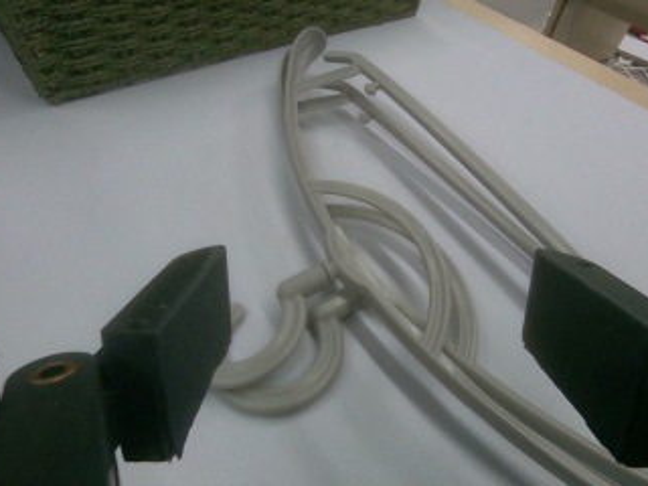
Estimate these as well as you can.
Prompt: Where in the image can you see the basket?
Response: (160, 39)

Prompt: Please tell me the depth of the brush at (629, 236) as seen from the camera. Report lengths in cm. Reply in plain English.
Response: No brush in view, so I can't say.

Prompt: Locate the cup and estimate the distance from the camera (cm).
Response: I'd need a view that shows the cup, and this one doesn't.

